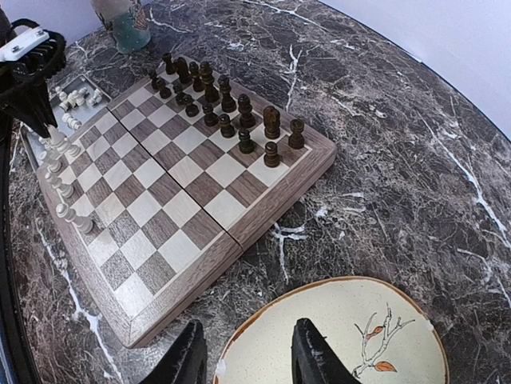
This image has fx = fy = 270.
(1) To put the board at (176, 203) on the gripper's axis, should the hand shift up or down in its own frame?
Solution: The gripper should go down.
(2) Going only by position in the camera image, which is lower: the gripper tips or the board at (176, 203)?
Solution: The gripper tips are lower in the camera image.
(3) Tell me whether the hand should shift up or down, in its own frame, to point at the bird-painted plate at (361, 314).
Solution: You'd move down.
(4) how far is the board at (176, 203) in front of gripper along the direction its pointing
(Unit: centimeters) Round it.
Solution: Roughly 17 cm.
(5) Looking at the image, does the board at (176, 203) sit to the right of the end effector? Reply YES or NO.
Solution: NO.
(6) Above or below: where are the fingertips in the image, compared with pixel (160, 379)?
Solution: In the image, the fingertips are above pixel (160, 379).
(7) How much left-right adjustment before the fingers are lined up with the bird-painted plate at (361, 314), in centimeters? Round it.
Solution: 10 cm right, approximately.
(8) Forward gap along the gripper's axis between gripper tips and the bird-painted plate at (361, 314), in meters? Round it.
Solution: I'd say 0.08 m.
